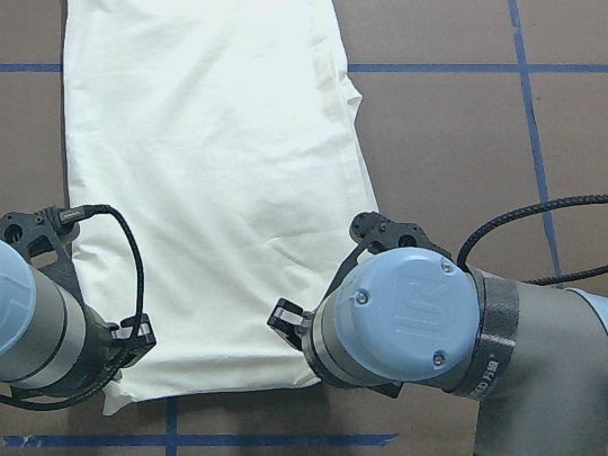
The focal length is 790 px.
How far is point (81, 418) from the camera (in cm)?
76.3
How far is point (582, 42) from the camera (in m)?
0.914
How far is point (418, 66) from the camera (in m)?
0.900
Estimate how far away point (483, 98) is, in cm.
89.2
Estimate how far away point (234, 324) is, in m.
0.783
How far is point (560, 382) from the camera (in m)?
0.464
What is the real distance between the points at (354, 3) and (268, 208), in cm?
27.8
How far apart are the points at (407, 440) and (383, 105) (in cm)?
35.7
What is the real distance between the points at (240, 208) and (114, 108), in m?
0.178
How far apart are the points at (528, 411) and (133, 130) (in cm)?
50.7
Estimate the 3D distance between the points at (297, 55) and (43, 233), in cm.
41.6
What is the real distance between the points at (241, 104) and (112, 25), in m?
0.173
